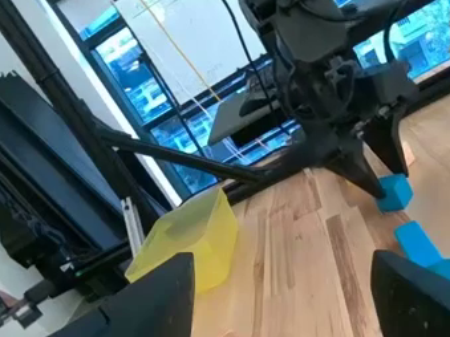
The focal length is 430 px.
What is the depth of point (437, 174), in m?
0.496
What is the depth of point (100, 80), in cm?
361.1
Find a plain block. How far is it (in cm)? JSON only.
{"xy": [393, 202], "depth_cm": 47.2}
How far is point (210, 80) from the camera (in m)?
3.449
